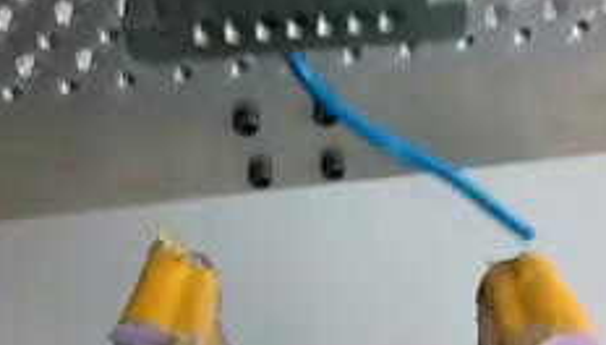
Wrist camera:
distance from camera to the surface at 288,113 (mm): 287
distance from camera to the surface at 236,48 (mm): 99
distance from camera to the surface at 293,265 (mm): 367
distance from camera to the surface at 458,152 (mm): 305
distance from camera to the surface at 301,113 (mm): 287
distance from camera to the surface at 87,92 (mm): 277
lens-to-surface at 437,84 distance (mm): 279
